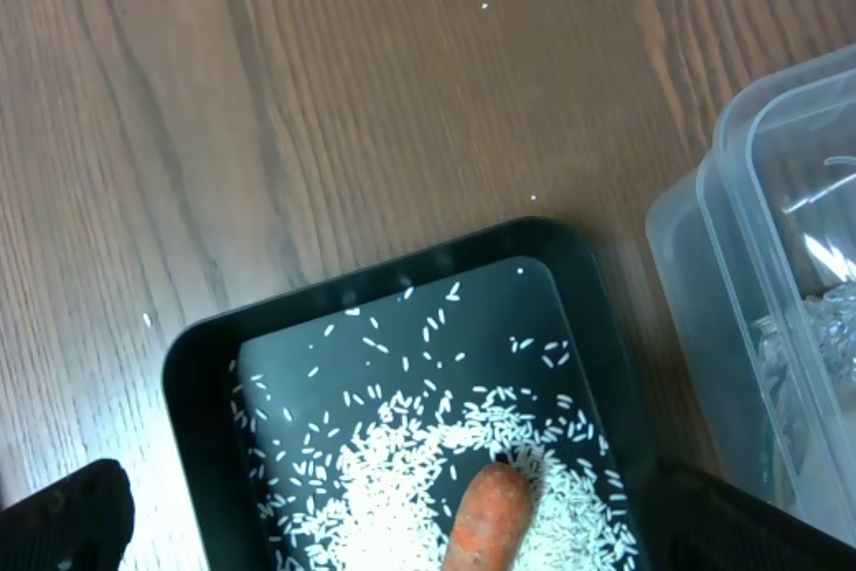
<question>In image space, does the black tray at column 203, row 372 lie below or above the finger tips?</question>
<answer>In the photo, the black tray at column 203, row 372 is above the finger tips.</answer>
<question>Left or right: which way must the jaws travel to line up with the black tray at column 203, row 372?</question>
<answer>I'd say left.</answer>
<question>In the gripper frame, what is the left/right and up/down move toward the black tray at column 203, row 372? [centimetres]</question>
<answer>It's 8.2 cm to the left and 7.1 cm down in the gripper's frame.</answer>
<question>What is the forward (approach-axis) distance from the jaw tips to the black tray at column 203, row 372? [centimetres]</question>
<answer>Something like 14.1 cm.</answer>
